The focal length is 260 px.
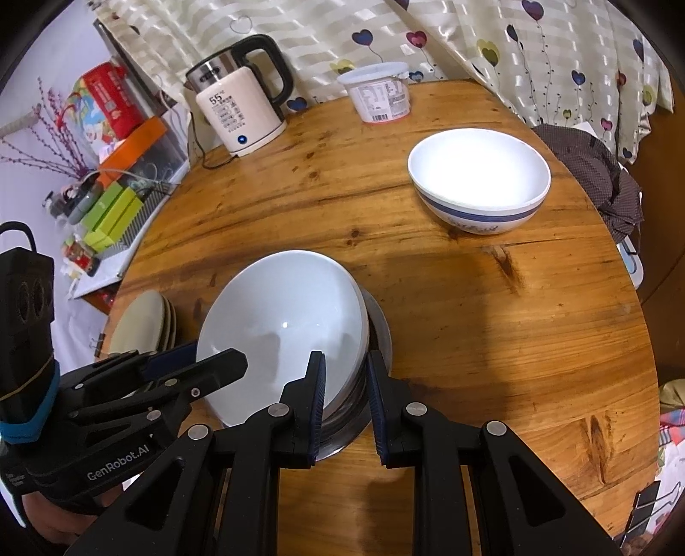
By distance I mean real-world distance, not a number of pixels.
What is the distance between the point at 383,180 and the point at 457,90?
34.7cm

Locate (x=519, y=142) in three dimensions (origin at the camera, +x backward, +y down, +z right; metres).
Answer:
(-0.155, -0.123, 0.148)

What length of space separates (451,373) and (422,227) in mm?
129

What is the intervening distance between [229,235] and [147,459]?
0.985 feet

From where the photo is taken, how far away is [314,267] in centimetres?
16.4

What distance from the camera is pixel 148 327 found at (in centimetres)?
25.1

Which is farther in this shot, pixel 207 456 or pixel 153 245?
pixel 153 245

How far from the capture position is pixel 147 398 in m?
0.088

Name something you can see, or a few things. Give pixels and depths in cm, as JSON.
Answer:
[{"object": "table", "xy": [492, 321], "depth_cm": 15.9}, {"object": "steel bowl", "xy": [379, 329], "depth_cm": 14.5}, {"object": "white bowl", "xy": [278, 329], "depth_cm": 18.4}]

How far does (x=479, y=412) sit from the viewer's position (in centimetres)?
13.3

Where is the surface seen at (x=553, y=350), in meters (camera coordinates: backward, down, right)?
(-0.131, 0.040, 0.142)

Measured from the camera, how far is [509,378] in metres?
0.136

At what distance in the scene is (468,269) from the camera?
0.185 m

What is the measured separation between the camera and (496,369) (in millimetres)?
143

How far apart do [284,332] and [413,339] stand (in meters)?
0.090

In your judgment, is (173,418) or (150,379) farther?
(150,379)

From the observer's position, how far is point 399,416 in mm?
76

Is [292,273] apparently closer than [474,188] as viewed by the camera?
Yes
